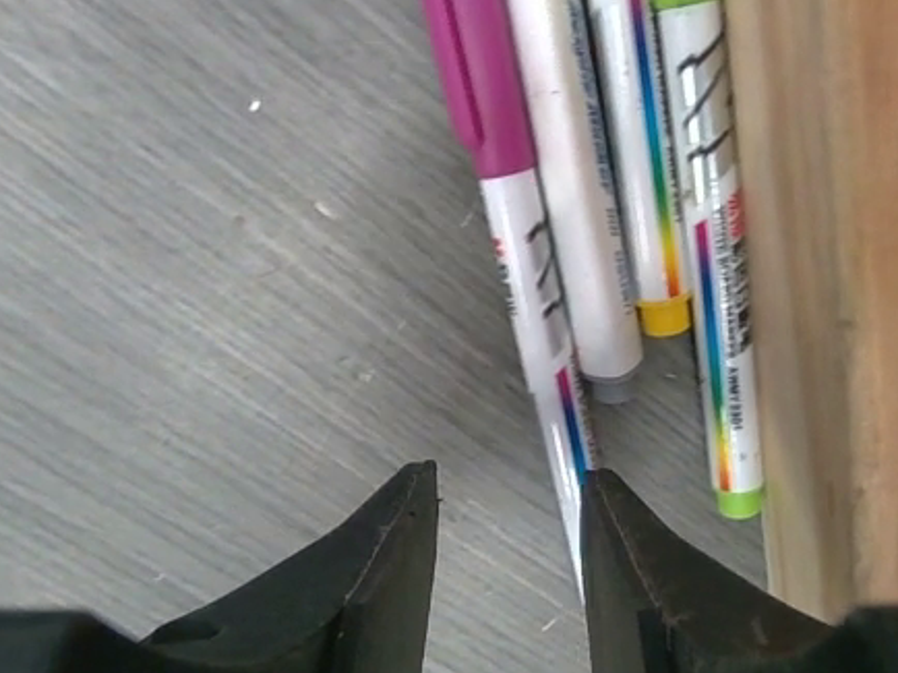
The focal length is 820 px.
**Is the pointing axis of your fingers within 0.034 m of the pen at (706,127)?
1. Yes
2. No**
2

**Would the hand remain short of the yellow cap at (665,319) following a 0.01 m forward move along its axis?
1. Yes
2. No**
1

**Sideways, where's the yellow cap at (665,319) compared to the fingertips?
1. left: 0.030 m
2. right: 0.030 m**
2

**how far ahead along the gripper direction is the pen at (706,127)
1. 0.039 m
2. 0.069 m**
1

